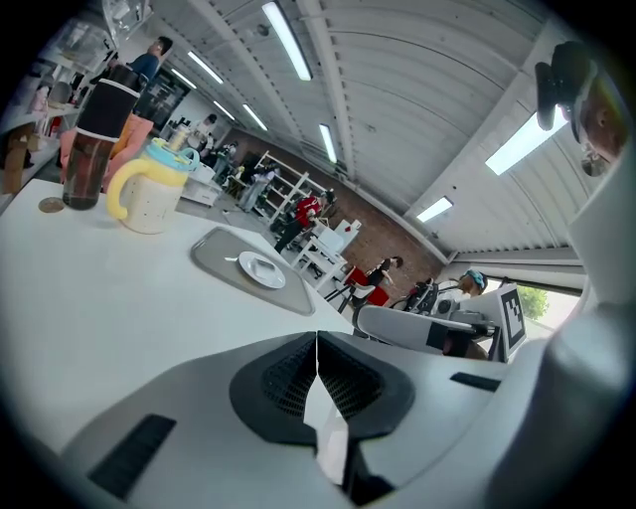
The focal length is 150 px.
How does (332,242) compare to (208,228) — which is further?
(332,242)

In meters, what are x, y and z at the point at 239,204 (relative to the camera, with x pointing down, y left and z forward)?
(-1.370, 2.008, 3.583)

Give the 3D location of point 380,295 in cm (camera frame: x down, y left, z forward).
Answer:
(96.1, -154.7, 343.8)

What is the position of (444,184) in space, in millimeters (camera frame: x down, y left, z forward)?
(-1085, -1926, 1727)

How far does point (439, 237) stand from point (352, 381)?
4.06 metres

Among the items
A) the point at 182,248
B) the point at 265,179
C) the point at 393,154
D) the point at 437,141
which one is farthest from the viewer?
the point at 265,179

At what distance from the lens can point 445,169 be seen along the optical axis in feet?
4.93

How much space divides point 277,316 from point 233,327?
114 mm

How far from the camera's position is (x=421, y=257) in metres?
3.65

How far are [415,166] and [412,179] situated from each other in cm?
35.0

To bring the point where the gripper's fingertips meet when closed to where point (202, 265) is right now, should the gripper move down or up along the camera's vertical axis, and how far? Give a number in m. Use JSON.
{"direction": "up", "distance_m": 0.034}

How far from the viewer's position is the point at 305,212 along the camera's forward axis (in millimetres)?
2272

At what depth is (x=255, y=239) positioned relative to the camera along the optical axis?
0.61 metres

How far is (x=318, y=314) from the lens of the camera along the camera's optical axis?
45.0 centimetres

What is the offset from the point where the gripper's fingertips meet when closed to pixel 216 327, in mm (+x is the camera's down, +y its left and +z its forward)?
(54, 159, 80)

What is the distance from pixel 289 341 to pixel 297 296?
0.37 metres

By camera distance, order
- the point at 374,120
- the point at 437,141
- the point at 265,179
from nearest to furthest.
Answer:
the point at 437,141 → the point at 374,120 → the point at 265,179

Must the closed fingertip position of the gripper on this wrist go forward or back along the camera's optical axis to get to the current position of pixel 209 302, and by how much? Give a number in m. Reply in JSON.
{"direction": "forward", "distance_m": 0.105}

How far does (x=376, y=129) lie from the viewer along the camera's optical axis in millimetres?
1923

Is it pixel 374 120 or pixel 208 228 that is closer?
pixel 208 228

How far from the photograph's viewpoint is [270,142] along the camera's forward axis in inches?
167.50

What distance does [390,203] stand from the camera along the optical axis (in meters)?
3.58

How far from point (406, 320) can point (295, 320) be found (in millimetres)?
292

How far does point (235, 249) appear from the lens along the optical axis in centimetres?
41.3

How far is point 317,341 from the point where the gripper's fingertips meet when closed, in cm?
1.5

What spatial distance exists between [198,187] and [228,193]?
181.4 cm

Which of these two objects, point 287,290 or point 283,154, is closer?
point 287,290
